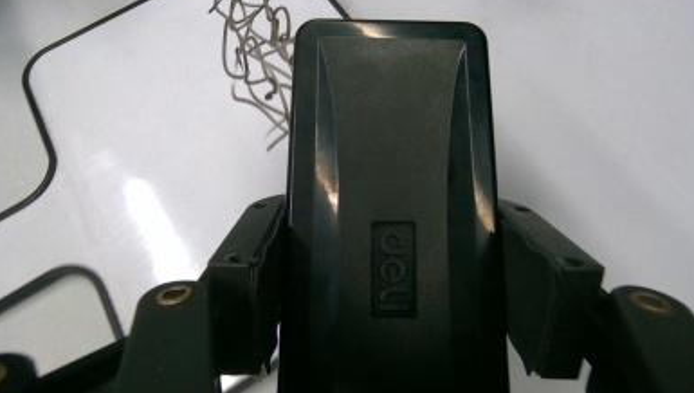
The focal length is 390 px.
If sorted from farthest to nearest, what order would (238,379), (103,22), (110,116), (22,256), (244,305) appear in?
(103,22) → (110,116) → (22,256) → (238,379) → (244,305)

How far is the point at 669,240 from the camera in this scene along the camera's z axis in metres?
0.158

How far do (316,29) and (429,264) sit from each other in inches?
2.21

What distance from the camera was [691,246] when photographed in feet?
0.516

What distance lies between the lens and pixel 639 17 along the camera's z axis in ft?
0.640

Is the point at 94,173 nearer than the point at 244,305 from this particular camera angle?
No

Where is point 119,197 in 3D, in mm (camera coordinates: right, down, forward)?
(-104, 0, 179)

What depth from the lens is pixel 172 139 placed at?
0.186m

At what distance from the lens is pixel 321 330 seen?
7.4 centimetres

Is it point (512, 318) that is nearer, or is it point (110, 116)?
point (512, 318)

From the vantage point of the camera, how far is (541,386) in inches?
5.46

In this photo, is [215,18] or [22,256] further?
[215,18]

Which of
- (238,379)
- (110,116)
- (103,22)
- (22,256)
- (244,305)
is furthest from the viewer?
(103,22)

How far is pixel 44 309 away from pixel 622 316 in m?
0.202

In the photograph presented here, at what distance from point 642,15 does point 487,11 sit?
0.249ft

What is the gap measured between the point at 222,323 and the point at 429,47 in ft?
0.225

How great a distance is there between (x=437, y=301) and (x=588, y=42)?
18.3cm

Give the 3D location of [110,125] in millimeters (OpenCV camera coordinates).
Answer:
(-117, -35, 192)

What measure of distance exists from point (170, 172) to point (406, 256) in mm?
142

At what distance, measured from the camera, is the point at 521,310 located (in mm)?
72

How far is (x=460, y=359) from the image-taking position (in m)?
0.073

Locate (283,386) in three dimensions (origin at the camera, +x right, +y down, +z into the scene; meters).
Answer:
(-0.012, 0.037, 0.075)

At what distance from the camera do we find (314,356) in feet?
0.243
